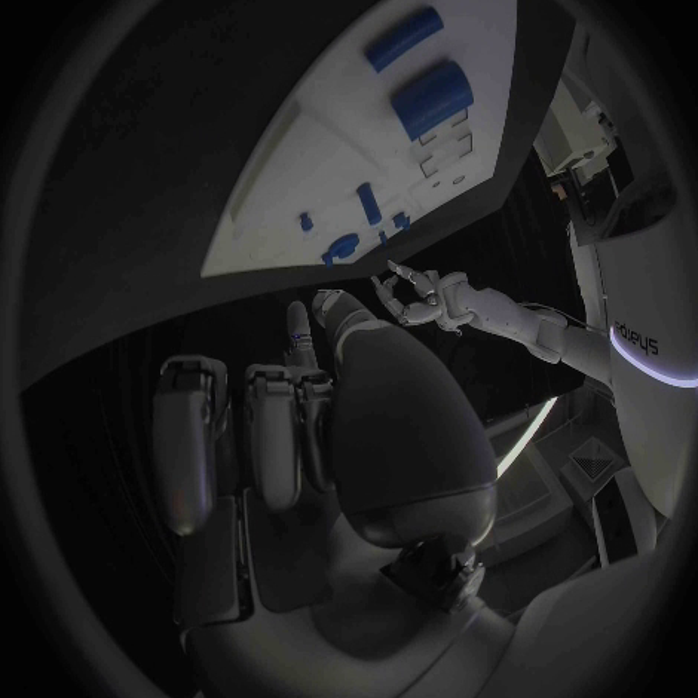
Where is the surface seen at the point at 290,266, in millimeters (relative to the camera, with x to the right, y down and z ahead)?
(-111, -125, 356)

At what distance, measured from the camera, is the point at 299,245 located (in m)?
0.290

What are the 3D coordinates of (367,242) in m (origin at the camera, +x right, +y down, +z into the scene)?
(0.042, -0.190, 0.422)

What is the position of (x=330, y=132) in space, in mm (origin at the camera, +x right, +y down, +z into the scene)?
(-13, -127, 113)

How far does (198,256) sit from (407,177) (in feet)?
0.914

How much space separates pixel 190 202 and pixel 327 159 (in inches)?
4.74

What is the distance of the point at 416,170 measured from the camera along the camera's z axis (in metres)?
0.217

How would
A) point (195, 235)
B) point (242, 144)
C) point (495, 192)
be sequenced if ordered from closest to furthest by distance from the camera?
point (242, 144)
point (195, 235)
point (495, 192)

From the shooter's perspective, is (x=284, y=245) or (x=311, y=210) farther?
(x=284, y=245)

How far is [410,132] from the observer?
11.3 centimetres

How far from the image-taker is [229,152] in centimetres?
10.4

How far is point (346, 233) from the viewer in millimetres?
330

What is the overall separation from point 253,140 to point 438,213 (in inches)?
17.46

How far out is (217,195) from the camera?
0.132m

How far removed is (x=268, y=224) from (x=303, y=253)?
14.5 centimetres

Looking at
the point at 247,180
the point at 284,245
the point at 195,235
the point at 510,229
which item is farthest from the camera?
the point at 510,229

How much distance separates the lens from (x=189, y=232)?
14.6 cm

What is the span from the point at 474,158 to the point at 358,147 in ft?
0.684

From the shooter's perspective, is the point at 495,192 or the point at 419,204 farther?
the point at 495,192

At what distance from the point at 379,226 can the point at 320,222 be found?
0.165 metres

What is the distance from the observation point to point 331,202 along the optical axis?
0.201m

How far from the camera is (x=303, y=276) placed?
443 millimetres

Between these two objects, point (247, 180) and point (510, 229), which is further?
point (510, 229)
